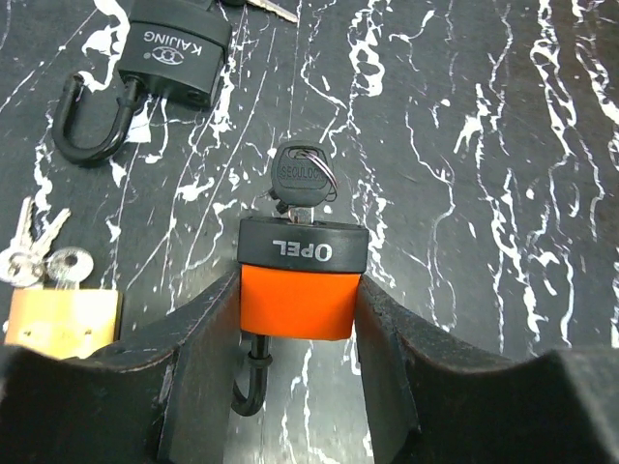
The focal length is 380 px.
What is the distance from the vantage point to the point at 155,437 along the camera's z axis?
6.6 centimetres

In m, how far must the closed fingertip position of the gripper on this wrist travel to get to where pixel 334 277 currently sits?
0.022

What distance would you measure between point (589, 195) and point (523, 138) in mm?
67

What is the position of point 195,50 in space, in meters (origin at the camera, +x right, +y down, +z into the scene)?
(-0.060, -0.104, 0.213)

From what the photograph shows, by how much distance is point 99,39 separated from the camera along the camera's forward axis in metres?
0.228

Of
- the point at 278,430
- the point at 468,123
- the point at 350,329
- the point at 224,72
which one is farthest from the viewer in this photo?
the point at 468,123

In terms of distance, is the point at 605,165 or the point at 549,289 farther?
the point at 605,165

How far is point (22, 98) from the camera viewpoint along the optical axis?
0.693 ft

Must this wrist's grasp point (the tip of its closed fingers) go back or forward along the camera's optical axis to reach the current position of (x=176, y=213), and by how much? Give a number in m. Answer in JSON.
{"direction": "forward", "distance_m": 0.067}

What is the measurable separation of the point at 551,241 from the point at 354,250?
8.37 inches

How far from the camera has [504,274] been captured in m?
0.255

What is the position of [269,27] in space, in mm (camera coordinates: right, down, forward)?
(-22, -141, 256)

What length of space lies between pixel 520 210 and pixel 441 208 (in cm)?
6.4

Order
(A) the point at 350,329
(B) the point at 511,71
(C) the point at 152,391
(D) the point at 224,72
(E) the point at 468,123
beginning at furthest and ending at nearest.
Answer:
1. (B) the point at 511,71
2. (E) the point at 468,123
3. (D) the point at 224,72
4. (A) the point at 350,329
5. (C) the point at 152,391

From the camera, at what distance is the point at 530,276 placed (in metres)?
0.259

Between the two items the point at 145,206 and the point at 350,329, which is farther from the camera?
the point at 145,206

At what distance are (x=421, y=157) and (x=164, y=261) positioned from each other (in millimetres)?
179

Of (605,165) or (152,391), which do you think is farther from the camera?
(605,165)

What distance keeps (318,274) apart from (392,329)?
4.6cm

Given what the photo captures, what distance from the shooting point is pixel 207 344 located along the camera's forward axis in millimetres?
93

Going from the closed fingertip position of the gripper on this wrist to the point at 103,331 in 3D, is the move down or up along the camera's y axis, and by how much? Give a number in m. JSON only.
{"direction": "down", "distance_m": 0.028}

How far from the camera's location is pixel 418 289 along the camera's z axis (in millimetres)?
239

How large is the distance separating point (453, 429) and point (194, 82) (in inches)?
8.25

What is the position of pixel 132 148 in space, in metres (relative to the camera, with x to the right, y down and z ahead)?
(-0.099, -0.050, 0.219)

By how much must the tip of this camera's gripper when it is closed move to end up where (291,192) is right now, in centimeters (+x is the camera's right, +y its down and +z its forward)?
(-0.2, -3.5, 0.0)

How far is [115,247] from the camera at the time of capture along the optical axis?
0.205 meters

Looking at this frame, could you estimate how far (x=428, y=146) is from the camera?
26.4 centimetres
